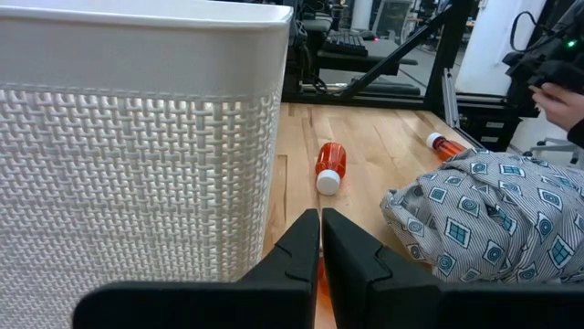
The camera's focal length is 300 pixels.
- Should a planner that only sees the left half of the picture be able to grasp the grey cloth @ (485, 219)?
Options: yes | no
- no
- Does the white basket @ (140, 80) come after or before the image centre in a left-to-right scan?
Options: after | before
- before
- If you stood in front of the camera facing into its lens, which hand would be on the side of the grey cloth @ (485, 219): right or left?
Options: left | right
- left
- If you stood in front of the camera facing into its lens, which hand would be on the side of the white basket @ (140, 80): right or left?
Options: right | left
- right
